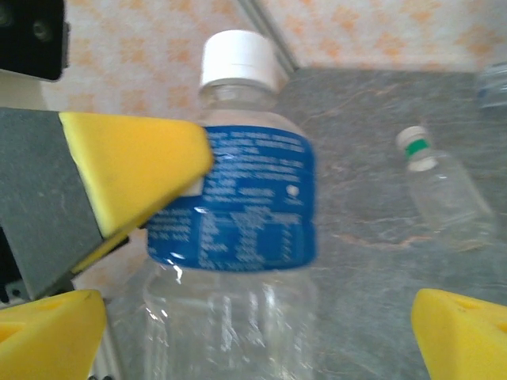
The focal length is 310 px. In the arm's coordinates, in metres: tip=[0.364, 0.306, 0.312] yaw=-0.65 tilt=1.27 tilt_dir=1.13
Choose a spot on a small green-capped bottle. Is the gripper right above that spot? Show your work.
Small green-capped bottle: at (444, 190)
Going straight down, the gripper lands: below the image
Gap right in the image ≈ 0.082 m
Gap up in the image ≈ 0.184 m
Image right, in the arm's axes = (cos(yaw), sin(yaw)) = (cos(-0.65), sin(-0.65)) = (0.796, -0.605)
Image up, in the arm's axes = (-sin(yaw), cos(yaw)) = (0.605, 0.796)
Move = gap right · image right + gap up · image up = 0.082 · (0.796, -0.605) + 0.184 · (0.605, 0.796) = (0.177, 0.097) m
Goal = tip + move = (0.364, 0.306) + (0.177, 0.097) = (0.541, 0.403) m
Length of the move = √(0.177² + 0.097²) = 0.202 m
Lined up (within 0.02 m)? 0.202 ≥ 0.02, so no
